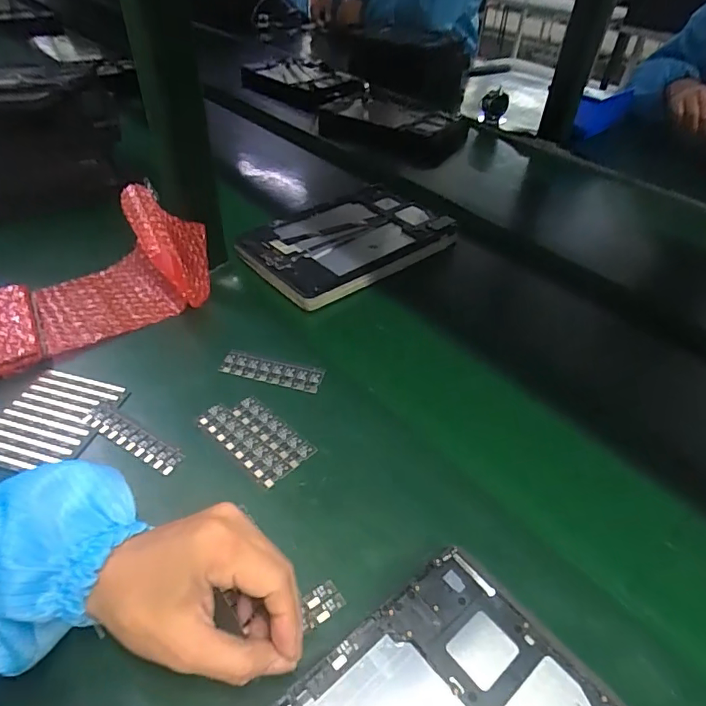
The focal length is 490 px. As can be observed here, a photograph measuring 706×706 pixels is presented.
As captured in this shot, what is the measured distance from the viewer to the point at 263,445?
0.383 m

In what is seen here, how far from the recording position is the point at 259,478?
0.360m

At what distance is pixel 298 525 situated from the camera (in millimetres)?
330

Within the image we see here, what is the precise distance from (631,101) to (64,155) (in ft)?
3.049

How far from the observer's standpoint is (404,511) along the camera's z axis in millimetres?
349

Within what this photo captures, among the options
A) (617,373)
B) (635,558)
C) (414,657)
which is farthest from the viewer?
(617,373)

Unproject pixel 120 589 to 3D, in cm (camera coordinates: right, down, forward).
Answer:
(-11.5, 11.6, 23.2)

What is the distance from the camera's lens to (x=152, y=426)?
0.392 metres

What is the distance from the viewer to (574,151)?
904mm

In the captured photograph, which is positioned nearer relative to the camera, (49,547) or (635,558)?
(49,547)

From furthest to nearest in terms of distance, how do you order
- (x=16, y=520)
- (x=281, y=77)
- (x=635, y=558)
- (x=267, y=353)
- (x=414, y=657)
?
(x=281, y=77)
(x=267, y=353)
(x=635, y=558)
(x=414, y=657)
(x=16, y=520)

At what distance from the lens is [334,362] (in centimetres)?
46.2

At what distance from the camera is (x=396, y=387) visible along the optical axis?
446 millimetres

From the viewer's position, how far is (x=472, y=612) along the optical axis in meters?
0.275

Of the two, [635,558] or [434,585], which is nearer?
[434,585]

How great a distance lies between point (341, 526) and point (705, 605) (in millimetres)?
242

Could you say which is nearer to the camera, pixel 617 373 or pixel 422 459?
pixel 422 459

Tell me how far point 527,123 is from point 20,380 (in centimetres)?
104.0

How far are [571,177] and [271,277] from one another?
0.626 meters

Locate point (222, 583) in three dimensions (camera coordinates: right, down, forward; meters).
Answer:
(-0.062, 0.110, 0.226)

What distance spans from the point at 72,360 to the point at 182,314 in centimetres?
11.2

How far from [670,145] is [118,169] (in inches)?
33.63

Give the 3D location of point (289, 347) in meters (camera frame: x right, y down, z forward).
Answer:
(-0.062, -0.005, 0.473)
